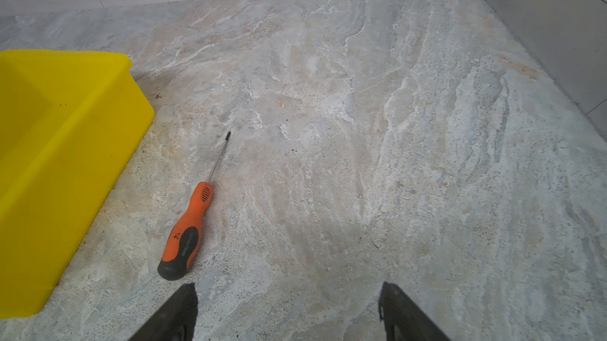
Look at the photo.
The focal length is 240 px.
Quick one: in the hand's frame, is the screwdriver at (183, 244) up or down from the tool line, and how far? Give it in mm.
57 millimetres down
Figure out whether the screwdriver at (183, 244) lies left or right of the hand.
Left
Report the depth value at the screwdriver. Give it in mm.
192 millimetres
